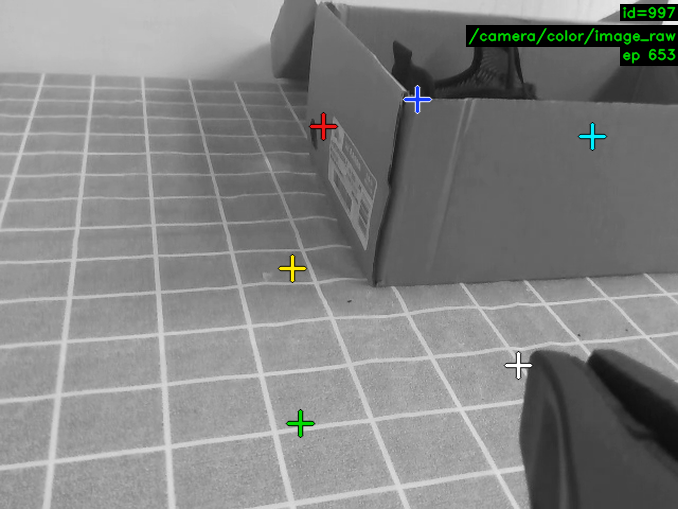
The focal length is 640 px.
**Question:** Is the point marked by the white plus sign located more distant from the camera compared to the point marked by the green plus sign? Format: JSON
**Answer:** {"estimate": true}

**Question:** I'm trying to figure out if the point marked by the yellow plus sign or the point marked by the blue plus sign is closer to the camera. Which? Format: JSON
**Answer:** {"estimate": "point marked by the blue plus sign"}

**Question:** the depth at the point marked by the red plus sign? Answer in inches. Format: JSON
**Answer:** {"estimate_in": 20.1}

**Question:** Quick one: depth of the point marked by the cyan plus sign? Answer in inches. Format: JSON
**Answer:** {"estimate_in": 15.0}

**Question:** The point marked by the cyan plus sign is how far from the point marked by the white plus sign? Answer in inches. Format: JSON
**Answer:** {"estimate_in": 5.6}

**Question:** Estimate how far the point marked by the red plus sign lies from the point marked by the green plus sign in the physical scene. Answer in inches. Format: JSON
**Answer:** {"estimate_in": 10.8}

